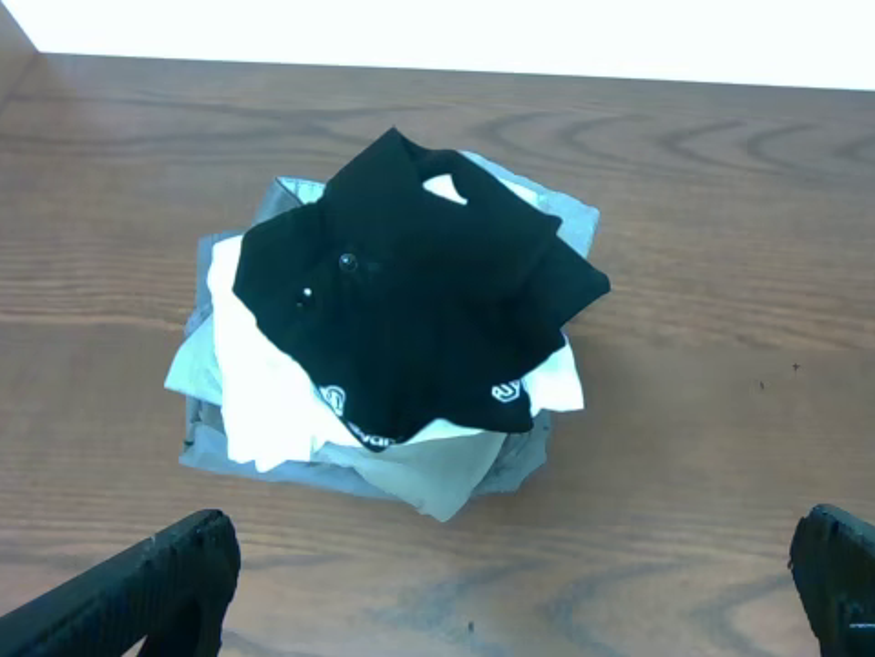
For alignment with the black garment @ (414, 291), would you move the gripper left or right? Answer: left
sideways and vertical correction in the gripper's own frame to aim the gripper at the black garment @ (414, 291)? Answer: 65 mm to the left, then 69 mm down
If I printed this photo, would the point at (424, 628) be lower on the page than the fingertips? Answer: yes
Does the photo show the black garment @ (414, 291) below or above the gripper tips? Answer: above
